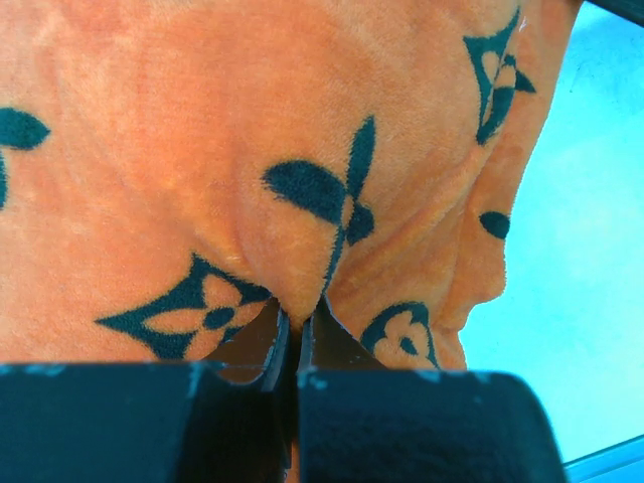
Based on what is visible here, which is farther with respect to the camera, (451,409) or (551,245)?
(551,245)

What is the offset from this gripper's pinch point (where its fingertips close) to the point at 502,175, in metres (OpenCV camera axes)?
(0.088, -0.049, 0.029)

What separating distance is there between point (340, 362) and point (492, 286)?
0.447ft

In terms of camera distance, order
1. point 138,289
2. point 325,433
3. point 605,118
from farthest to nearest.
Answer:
point 605,118 → point 138,289 → point 325,433

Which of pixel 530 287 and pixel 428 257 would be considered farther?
pixel 530 287

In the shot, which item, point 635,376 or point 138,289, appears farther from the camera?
point 635,376

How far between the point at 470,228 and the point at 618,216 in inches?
8.59

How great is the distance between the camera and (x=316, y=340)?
0.09m

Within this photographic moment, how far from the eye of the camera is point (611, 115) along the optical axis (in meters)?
0.31

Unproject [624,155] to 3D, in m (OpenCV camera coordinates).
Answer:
(0.242, -0.072, 0.311)

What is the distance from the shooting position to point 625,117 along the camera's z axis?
0.31m

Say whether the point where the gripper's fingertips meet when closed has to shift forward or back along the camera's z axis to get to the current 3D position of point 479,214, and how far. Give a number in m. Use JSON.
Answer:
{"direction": "forward", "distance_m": 0.032}

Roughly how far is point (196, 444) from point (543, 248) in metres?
0.35

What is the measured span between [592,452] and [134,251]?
40.0 centimetres

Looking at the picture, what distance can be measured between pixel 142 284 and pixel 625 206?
0.36 meters

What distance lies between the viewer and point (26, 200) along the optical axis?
0.432 feet

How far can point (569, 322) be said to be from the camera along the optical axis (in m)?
0.33

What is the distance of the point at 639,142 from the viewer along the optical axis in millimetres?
309

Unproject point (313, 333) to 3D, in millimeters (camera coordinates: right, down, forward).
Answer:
(-2, 21, 95)

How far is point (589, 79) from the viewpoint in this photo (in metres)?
0.31

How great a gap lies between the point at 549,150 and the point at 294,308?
295 millimetres

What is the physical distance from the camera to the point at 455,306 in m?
0.19

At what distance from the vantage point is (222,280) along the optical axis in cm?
13.0

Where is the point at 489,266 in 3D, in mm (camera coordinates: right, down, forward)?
(80, 9, 186)

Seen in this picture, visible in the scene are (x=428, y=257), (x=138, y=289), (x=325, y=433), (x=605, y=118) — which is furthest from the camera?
(x=605, y=118)

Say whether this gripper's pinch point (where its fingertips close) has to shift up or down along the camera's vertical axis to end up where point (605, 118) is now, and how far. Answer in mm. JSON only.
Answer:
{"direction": "up", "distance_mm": 118}

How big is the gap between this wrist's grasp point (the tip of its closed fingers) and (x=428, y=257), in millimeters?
54
